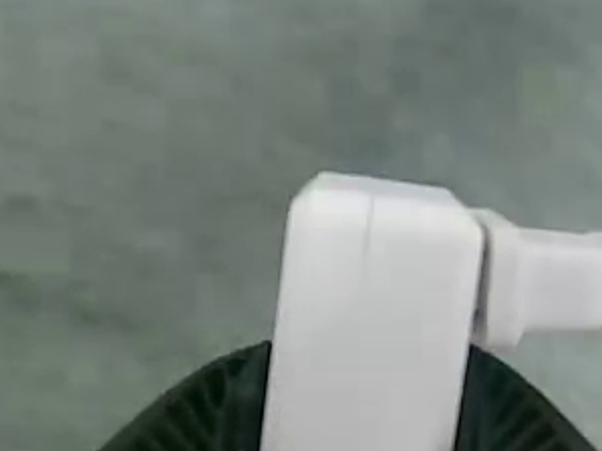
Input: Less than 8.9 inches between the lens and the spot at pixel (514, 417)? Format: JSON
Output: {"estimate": true}
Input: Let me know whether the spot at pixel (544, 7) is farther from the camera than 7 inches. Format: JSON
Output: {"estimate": true}
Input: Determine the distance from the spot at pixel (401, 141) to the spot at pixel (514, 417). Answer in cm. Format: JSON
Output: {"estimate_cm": 13.2}
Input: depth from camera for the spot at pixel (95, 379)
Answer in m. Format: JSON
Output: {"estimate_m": 0.218}
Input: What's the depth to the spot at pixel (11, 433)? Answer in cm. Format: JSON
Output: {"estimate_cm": 21.4}
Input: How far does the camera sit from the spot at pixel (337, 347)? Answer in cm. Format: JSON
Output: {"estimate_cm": 11.7}
